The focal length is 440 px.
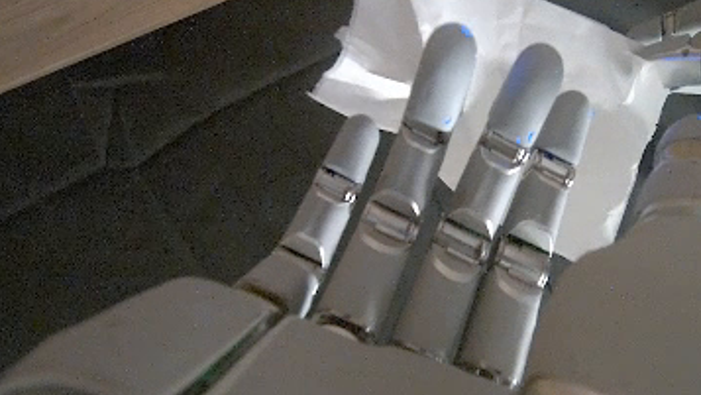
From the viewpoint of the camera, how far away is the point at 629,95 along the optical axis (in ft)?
0.57

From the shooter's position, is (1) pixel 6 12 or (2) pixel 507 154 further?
(1) pixel 6 12

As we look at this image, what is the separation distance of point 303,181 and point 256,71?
4.91 inches

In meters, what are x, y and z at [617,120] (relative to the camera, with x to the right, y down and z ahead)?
(0.119, -0.033, 0.178)

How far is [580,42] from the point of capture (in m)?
0.18

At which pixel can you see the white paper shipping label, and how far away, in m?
(405,24), 0.194 m

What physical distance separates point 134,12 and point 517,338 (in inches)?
19.22

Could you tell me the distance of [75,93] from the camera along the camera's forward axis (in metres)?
0.57

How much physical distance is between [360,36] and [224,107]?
1.280 ft

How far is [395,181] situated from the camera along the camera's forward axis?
11.8 cm

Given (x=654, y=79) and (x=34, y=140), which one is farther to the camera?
(x=34, y=140)

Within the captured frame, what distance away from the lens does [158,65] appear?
0.56 metres

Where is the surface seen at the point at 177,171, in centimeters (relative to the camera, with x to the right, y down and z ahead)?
(-18.9, -2.3, 56.9)

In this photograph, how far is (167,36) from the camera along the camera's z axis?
1.827 feet

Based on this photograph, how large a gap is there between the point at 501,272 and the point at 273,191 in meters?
0.47

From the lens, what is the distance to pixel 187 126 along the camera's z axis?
56.4 cm

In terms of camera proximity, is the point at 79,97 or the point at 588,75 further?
the point at 79,97

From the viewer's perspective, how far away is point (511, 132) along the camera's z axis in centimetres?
11.4
